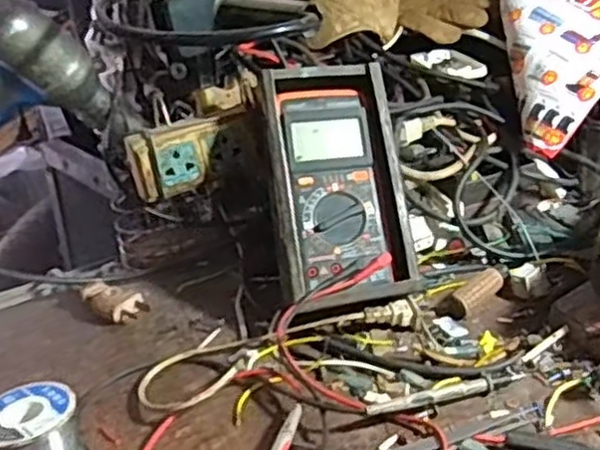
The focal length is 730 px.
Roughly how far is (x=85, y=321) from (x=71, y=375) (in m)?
0.07

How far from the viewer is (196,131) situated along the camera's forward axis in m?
0.65

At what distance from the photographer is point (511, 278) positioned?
0.63 metres

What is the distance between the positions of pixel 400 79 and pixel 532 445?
438 mm

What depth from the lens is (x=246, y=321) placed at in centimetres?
63.4

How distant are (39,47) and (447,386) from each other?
1.300 feet

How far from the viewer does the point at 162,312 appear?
2.176 ft

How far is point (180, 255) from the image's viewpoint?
719 mm

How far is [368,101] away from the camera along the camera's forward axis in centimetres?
64.1

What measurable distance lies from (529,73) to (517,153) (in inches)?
3.46

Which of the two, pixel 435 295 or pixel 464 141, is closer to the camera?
pixel 435 295

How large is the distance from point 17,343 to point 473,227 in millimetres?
389

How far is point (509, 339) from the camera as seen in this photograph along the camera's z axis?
1.869ft

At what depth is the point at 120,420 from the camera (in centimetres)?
55.4

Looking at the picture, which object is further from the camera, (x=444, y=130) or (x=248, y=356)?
(x=444, y=130)

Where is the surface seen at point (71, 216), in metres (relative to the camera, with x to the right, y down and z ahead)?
(-0.335, -0.021, 1.256)

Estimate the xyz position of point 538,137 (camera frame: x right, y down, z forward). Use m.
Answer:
(0.240, -0.086, 0.698)

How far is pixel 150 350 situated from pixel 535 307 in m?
0.31

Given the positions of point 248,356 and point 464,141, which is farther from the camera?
point 464,141

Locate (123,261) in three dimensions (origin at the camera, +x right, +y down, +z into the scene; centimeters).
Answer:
(-15.1, 2.9, 74.0)

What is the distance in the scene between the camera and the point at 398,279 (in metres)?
0.62
